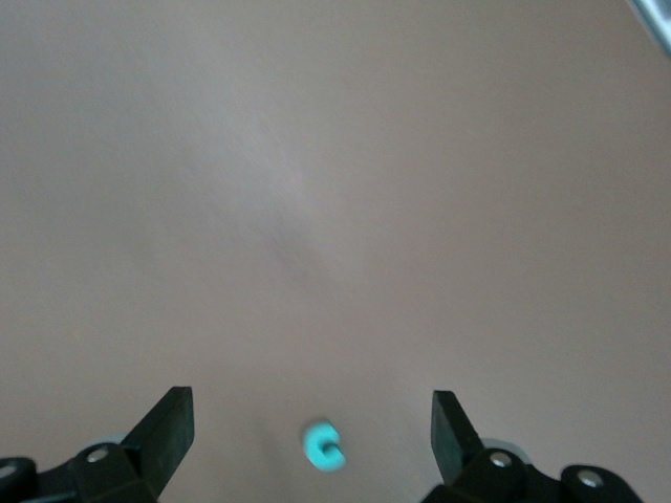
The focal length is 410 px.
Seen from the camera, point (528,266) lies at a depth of 28.8cm.
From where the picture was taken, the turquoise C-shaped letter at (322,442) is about 26.0cm away.
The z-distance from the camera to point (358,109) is 28.8cm.
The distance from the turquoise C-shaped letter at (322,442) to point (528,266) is 18.6cm.
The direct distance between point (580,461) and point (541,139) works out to 22.9cm.
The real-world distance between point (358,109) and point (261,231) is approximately 11.0cm.
